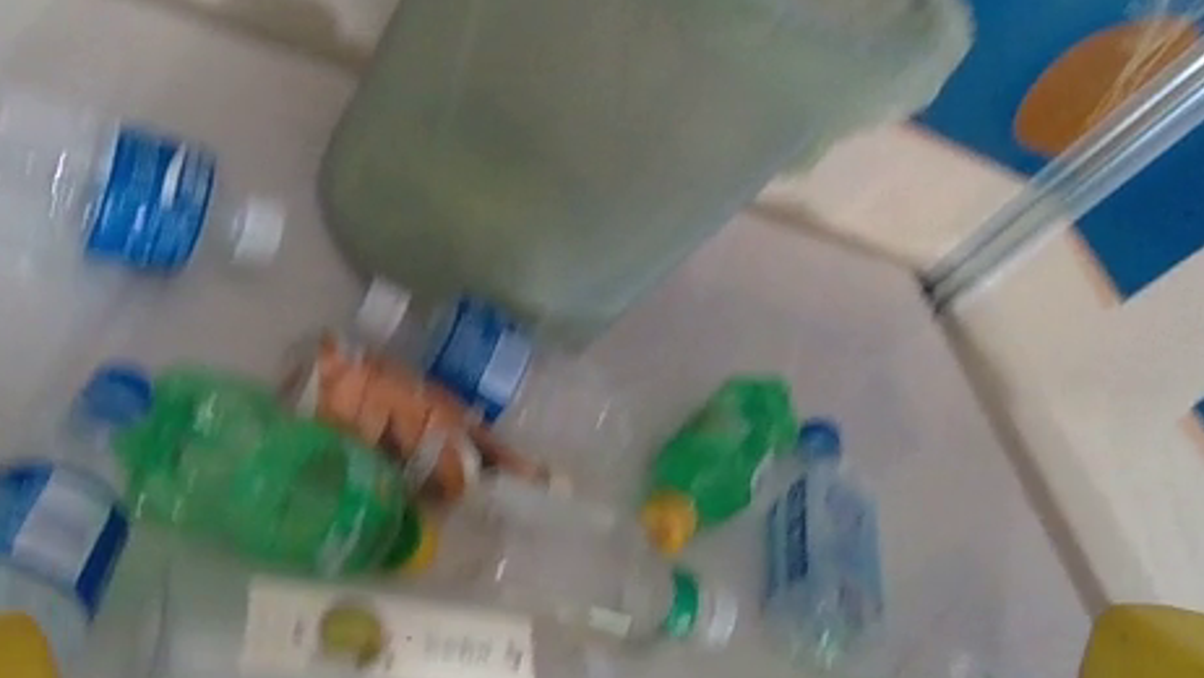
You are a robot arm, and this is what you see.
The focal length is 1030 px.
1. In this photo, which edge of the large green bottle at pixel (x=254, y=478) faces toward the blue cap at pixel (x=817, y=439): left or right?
right
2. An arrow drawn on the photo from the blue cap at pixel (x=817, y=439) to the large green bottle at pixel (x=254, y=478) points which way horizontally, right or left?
left
